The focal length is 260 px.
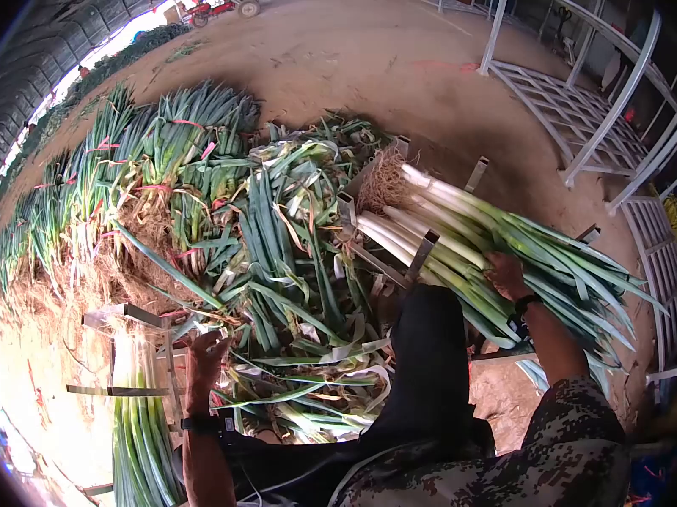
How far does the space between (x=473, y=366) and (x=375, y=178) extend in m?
0.70

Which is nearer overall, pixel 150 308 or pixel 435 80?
pixel 150 308

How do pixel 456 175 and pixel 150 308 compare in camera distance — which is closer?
pixel 150 308

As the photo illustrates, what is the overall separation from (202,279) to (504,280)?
3.154 ft

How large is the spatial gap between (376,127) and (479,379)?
1.19 m

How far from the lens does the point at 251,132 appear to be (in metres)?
1.22

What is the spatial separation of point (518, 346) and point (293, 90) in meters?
1.81

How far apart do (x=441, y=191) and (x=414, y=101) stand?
1.03m

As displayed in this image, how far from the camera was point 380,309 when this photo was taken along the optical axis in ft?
2.63

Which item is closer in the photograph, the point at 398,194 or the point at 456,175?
the point at 398,194

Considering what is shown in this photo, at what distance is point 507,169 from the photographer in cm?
111.1

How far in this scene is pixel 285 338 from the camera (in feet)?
2.69

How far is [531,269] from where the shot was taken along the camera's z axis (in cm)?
55.8

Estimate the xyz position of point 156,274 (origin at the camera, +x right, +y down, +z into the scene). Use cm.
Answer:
(-75.0, 8.6, 87.6)

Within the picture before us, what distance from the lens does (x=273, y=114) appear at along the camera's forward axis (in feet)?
4.35

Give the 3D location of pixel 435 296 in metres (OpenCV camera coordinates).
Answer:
(0.154, 0.069, 0.389)

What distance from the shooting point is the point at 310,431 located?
0.65m

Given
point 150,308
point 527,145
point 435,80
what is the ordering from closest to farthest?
point 150,308, point 527,145, point 435,80

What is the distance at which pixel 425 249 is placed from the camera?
50.7cm

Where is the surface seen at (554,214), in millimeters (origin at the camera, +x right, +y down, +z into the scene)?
(1132, -205, 999)

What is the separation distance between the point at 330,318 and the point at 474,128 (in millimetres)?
1390

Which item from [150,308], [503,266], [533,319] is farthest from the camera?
[150,308]

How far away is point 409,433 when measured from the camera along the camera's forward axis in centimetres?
37.5
